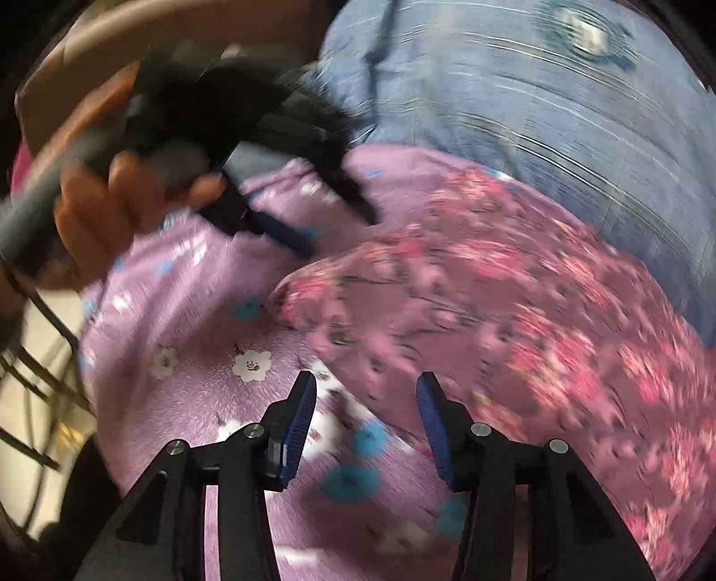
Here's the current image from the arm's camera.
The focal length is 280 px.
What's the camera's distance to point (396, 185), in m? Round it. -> 0.30
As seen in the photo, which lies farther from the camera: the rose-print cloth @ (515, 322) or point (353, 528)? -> rose-print cloth @ (515, 322)
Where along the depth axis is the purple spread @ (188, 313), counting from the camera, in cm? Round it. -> 19
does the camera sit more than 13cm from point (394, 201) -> Yes
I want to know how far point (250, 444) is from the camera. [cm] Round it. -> 7
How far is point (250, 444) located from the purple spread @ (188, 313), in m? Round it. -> 0.16
